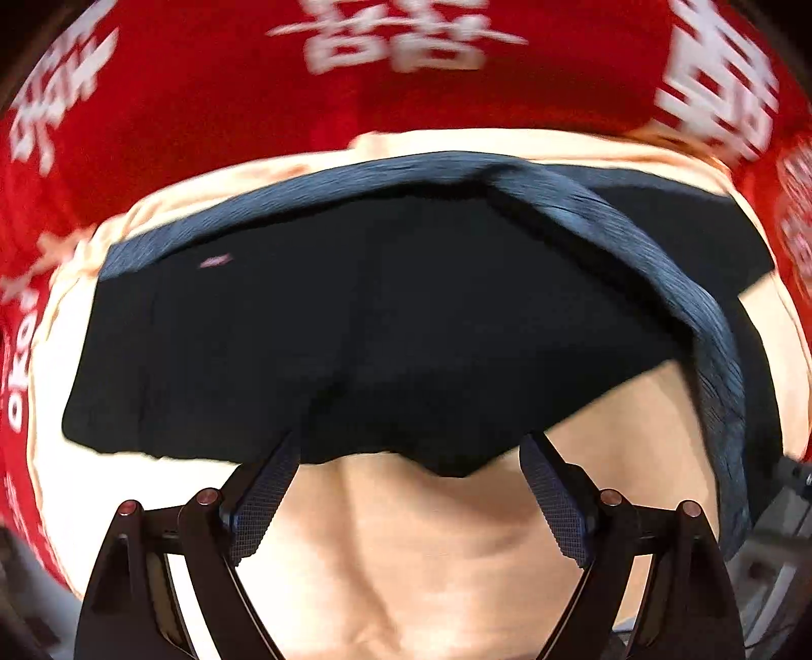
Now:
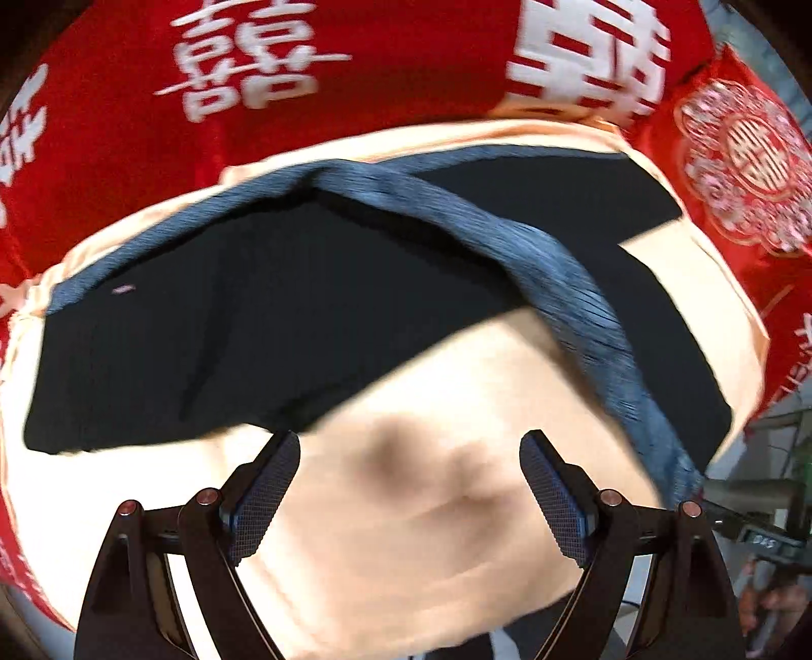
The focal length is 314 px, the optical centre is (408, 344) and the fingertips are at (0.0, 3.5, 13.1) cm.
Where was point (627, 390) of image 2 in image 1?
[732, 452]
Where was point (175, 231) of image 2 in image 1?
[300, 201]
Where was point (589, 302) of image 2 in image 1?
[733, 371]
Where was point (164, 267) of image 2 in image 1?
[276, 242]
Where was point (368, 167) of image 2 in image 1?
[562, 181]
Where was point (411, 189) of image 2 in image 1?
[617, 224]
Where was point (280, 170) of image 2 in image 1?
[451, 155]
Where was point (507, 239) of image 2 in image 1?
[700, 308]
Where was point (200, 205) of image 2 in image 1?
[338, 174]
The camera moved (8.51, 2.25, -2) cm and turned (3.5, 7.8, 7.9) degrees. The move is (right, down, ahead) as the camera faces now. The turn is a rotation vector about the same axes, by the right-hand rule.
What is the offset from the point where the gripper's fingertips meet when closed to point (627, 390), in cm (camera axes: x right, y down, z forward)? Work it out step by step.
In image 1: (732, 452)
Lens distortion: too large to triangulate
Depth ~ 18.2 cm
Right of the camera ~ 15.5 cm
Down from the camera ~ 3.3 cm
From the fingertips = (right, down, depth) - fingertips = (15.5, 3.3, 18.2) - (0.0, 3.5, 13.1) = (15.5, -0.2, 5.1) cm
Between the fingers? no
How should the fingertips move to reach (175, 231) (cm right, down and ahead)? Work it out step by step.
In image 1: (300, 201)
Lens distortion: too large to triangulate
Depth ~ 20.6 cm
Right of the camera ~ -20.5 cm
Down from the camera ~ -9.9 cm
From the fingertips = (right, down, depth) - fingertips = (-20.5, -9.9, 20.6) - (0.0, 3.5, 13.1) = (-20.5, -13.4, 7.5) cm
Between the fingers? no
